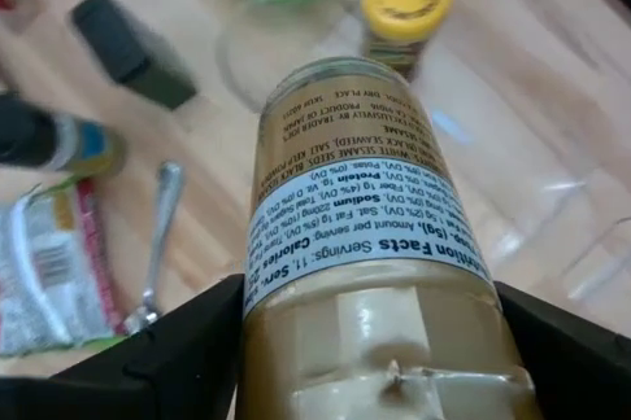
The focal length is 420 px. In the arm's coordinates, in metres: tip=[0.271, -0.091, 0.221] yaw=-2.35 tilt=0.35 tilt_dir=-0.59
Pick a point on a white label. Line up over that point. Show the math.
White label: at (370, 209)
Spot straight below the gripper: (370, 297)
Error right in the picture ≈ -0.001 m
Error up in the picture ≈ 0.023 m
Picture right, in the arm's axes = (cos(yaw), sin(yaw)) = (cos(-2.35), sin(-2.35)) = (-0.703, -0.711)
Picture up, in the arm's axes = (-sin(yaw), cos(yaw)) = (0.711, -0.703)
Move = error right × picture right + error up × picture up = -0.001 × (-0.703, -0.711) + 0.023 × (0.711, -0.703) = (0.017, -0.015) m
Goal = tip + move = (0.271, -0.091) + (0.017, -0.015) = (0.288, -0.106) m
Distance to move = √(0.017² + (-0.015)²) = 0.023 m
Lined up before the move (within 0.02 m)? 0.023 ≥ 0.02, so no
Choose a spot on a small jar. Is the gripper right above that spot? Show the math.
Small jar: at (26, 138)
Spot straight below the gripper: (370, 297)
Error right in the picture ≈ -0.202 m
Error up in the picture ≈ 0.068 m
Picture right, in the arm's axes = (cos(yaw), sin(yaw)) = (cos(-2.35), sin(-2.35)) = (-0.703, -0.711)
Picture up, in the arm's axes = (-sin(yaw), cos(yaw)) = (0.711, -0.703)
Move = error right × picture right + error up × picture up = -0.202 × (-0.703, -0.711) + 0.068 × (0.711, -0.703) = (0.190, 0.096) m
Goal = tip + move = (0.271, -0.091) + (0.190, 0.096) = (0.461, 0.005) m
Distance to move = √(0.190² + 0.096²) = 0.213 m
Lined up (within 0.02 m)? 0.213 ≥ 0.02, so no
